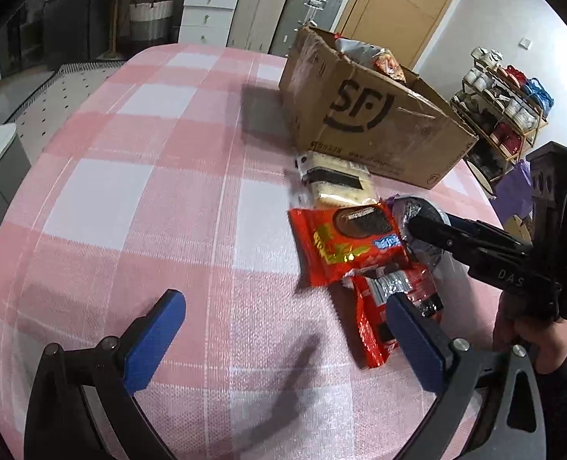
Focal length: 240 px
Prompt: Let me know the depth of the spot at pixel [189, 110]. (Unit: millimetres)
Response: Roughly 221 millimetres.

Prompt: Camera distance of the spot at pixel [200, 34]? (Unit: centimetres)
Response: Roughly 114.4 centimetres.

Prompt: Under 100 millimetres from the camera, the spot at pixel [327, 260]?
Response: Nope.

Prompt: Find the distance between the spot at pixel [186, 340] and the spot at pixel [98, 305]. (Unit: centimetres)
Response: Roughly 5.7 centimetres.

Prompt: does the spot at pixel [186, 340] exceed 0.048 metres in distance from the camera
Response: Yep.

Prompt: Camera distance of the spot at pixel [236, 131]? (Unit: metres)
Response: Roughly 0.220 metres.

